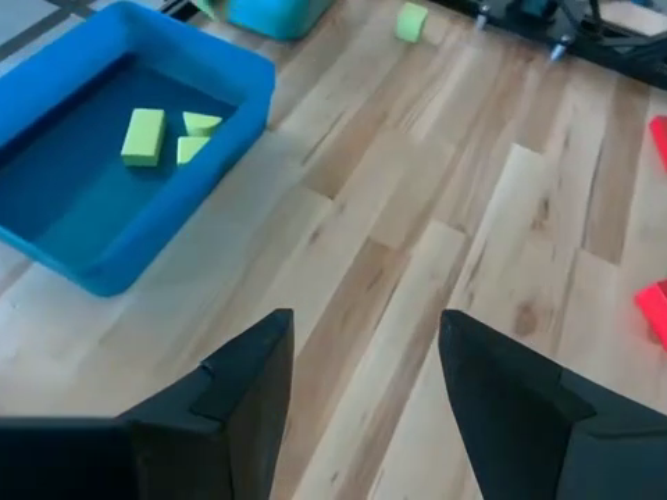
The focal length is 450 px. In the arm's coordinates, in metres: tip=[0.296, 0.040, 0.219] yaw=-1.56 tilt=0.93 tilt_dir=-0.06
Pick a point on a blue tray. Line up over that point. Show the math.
Blue tray: pixel (14, 159)
Going straight down, the gripper lands at: (315, 468)
Offset right in the image ≈ -0.281 m
Offset up in the image ≈ 0.249 m
Image right, in the arm's axes = (cos(yaw), sin(yaw)) = (cos(-1.56), sin(-1.56)) = (0.011, -1.000)
Image up, in the arm's axes = (-sin(yaw), cos(yaw)) = (1.000, 0.011)
Move = offset right × image right + offset up × image up = -0.281 × (0.011, -1.000) + 0.249 × (1.000, 0.011) = (0.246, 0.284) m
Goal = tip + move = (0.296, 0.040) + (0.246, 0.284) = (0.542, 0.324) m
Distance to move = √(0.246² + 0.284²) = 0.376 m
Lined up to begin with (within 0.02 m)? 0.376 ≥ 0.02, so no
